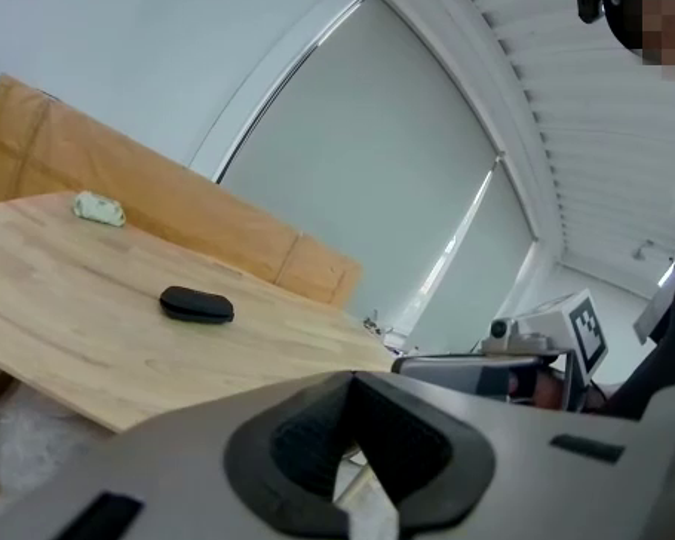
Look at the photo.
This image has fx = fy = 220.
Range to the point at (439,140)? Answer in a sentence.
Its depth is about 1324mm.
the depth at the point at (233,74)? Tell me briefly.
647mm from the camera.
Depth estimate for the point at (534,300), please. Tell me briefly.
About 2800mm from the camera.
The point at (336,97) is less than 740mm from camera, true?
No.
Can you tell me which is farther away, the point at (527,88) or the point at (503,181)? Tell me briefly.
The point at (503,181), I'd say.
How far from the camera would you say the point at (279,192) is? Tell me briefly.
Depth: 1028mm.
